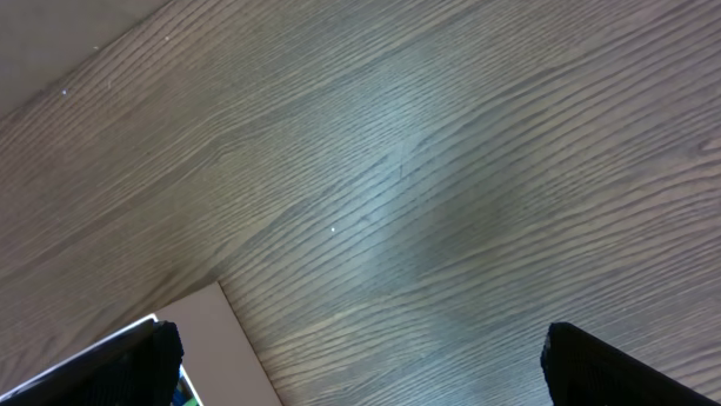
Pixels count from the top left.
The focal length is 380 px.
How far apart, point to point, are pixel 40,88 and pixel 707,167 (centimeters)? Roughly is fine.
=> 68 centimetres.
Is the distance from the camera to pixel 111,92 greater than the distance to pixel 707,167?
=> Yes.
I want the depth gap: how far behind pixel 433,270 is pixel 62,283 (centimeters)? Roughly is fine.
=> 7 centimetres.
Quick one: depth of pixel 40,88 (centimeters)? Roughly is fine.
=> 43 centimetres.
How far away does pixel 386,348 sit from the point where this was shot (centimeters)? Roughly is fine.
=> 38 centimetres.
